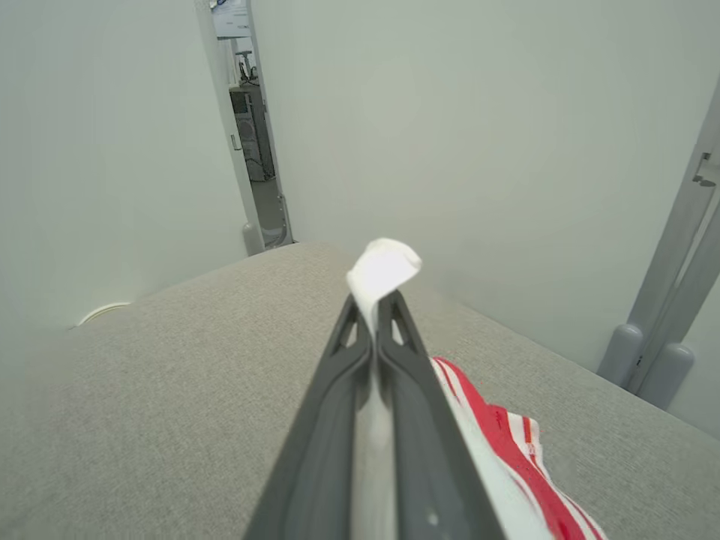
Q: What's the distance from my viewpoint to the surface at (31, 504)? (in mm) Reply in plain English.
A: Measured from the camera, the surface at (31, 504) is 256 millimetres away.
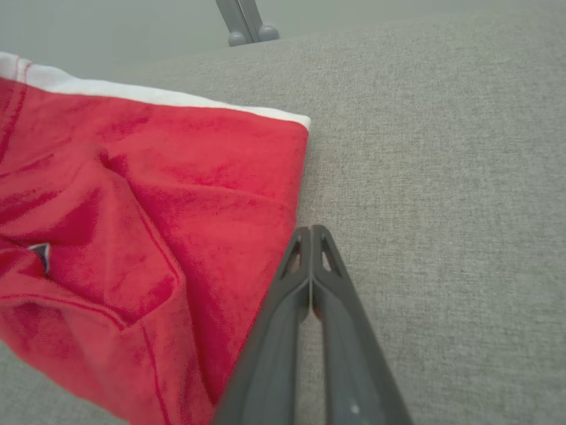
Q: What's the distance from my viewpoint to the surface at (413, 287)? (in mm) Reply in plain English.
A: Measured from the camera, the surface at (413, 287) is 119 millimetres away.
